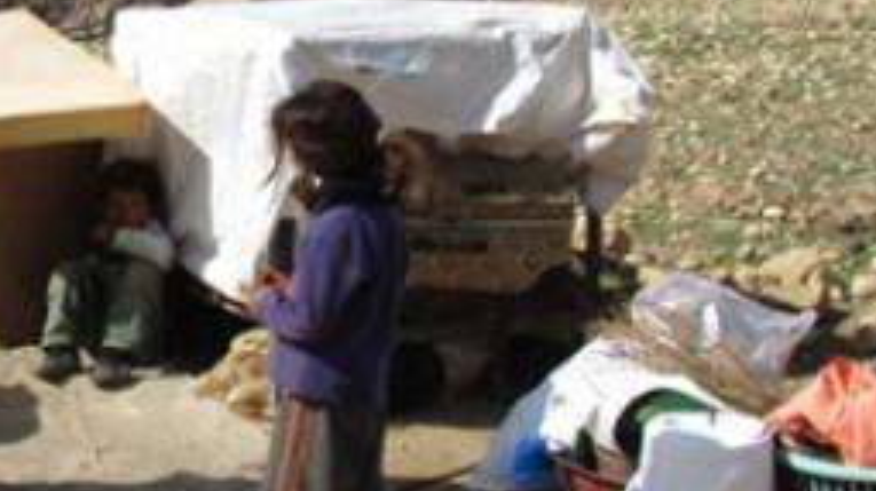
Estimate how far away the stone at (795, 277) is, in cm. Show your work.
Opposite edges: (751, 277), (836, 277)
Actual span ~ 28.6 cm
Span in pixels = 836 - 751 = 85 px
Focal length ~ 2330 px
Depth = focal length * actual span / span in pixels = 2330 * 28.6 / 85 = 784.0 cm
